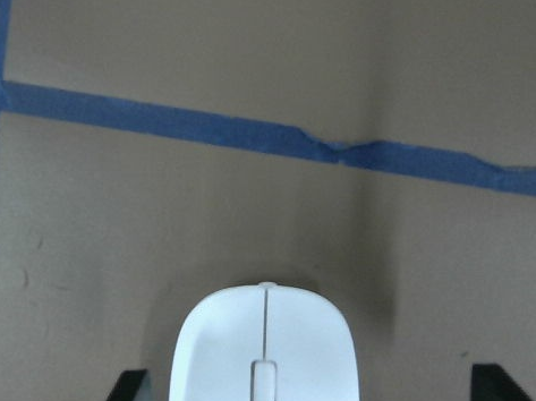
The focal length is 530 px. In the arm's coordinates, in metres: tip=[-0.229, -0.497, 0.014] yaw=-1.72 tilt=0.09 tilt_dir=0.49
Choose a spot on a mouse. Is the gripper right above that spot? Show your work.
Mouse: pixel (262, 382)
Going straight down, the gripper lands at: (307, 378)
Offset right in the picture ≈ -0.012 m
Offset up in the picture ≈ 0.001 m
Picture right, in the arm's axes = (cos(yaw), sin(yaw)) = (cos(-1.72), sin(-1.72)) = (-0.149, -0.989)
Picture up, in the arm's axes = (-sin(yaw), cos(yaw)) = (0.989, -0.149)
Move = offset right × picture right + offset up × picture up = -0.012 × (-0.149, -0.989) + 0.001 × (0.989, -0.149) = (0.003, 0.012) m
New position = tip + move = (-0.229, -0.497) + (0.003, 0.012) = (-0.226, -0.485) m
Length of the move = √(0.003² + 0.012²) = 0.012 m
Lined up (within 0.02 m)? 0.012 < 0.02, so yes
